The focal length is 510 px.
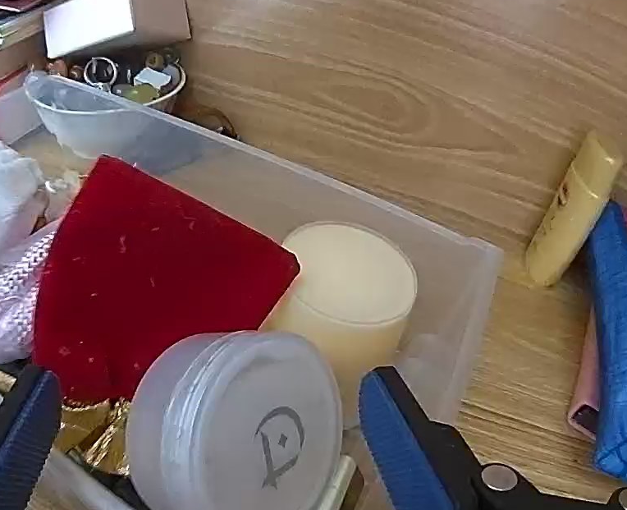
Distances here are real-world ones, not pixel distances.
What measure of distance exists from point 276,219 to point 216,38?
6.66 inches

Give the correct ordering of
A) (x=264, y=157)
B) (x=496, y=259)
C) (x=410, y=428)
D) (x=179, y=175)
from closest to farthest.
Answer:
(x=410, y=428) → (x=496, y=259) → (x=264, y=157) → (x=179, y=175)

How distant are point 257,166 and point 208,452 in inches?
5.49

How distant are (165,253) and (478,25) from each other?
0.243 meters

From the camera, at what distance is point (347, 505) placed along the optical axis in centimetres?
15.4

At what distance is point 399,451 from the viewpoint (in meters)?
0.094

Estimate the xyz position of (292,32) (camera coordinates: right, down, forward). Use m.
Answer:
(-0.009, -0.146, 0.312)

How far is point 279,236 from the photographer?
24.2cm

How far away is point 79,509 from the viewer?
0.524ft

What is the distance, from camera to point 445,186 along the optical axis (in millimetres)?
348

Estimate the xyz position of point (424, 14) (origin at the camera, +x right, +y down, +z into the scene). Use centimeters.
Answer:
(7.4, -14.5, 28.4)

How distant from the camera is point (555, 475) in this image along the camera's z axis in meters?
0.216

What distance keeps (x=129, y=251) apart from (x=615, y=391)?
0.212m

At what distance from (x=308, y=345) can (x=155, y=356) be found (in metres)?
0.044

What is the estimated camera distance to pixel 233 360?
0.127 metres

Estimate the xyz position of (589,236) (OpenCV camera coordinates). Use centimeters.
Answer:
(17.6, -1.1, 28.7)

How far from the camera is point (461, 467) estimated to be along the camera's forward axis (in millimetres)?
82

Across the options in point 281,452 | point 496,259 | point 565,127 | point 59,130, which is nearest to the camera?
point 281,452

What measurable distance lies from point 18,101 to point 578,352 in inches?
14.19

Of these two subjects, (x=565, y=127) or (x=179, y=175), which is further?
(x=565, y=127)

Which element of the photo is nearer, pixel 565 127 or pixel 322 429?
pixel 322 429

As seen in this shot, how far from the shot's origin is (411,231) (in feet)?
0.684
